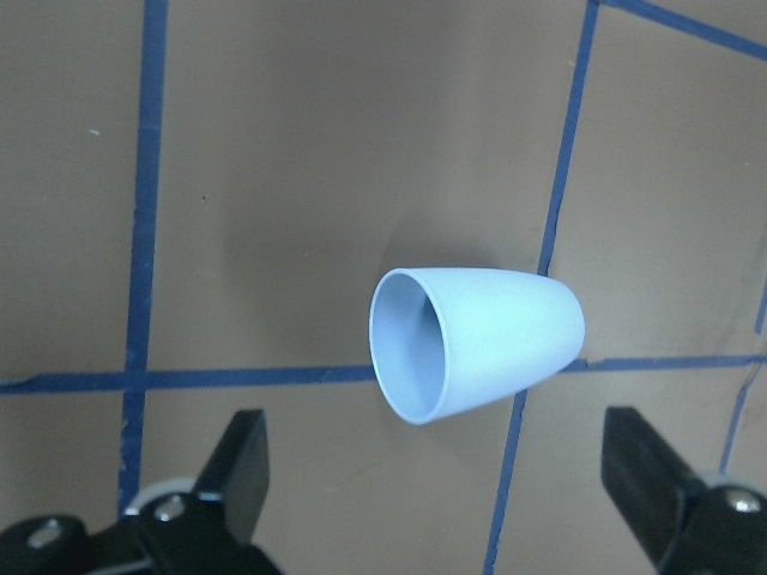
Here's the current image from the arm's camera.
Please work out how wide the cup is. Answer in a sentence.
The real-world width of the cup is close to 0.071 m.
